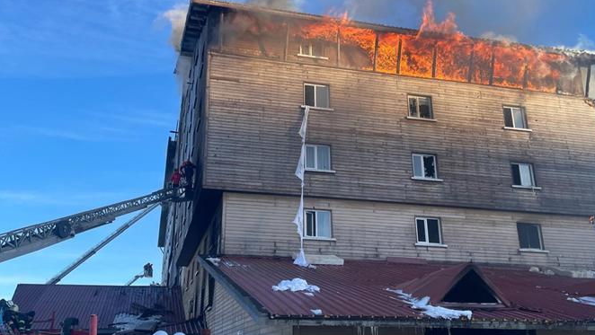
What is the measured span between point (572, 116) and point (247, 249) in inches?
678

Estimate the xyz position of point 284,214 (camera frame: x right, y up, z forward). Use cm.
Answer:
(-51, -183, 2139)

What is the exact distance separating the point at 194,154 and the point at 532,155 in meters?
15.7

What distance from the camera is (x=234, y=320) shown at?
642 inches

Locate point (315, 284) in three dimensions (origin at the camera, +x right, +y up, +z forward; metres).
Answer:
(0.50, -3.36, 15.69)

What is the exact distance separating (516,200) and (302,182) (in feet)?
32.2

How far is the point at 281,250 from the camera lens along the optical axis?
68.3ft

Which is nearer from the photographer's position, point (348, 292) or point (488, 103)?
point (348, 292)

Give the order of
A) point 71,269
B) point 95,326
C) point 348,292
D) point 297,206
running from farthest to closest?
point 71,269 → point 297,206 → point 348,292 → point 95,326

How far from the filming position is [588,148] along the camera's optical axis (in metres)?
26.0

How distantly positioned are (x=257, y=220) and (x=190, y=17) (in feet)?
35.3

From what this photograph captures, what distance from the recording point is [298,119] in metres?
22.9

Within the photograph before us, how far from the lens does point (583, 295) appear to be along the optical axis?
17591mm

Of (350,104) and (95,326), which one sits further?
(350,104)

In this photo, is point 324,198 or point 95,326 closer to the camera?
point 95,326

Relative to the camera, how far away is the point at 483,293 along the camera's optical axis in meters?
14.7

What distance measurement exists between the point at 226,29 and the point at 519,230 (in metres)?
15.6

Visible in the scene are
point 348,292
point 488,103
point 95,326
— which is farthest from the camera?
point 488,103

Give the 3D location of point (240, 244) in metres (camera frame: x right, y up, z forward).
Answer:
(-2.13, -2.89, 20.37)

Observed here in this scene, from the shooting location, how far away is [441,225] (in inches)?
903

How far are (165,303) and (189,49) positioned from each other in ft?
47.2

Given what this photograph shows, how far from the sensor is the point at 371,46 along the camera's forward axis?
82.1 ft

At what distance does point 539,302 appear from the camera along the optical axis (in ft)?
51.7
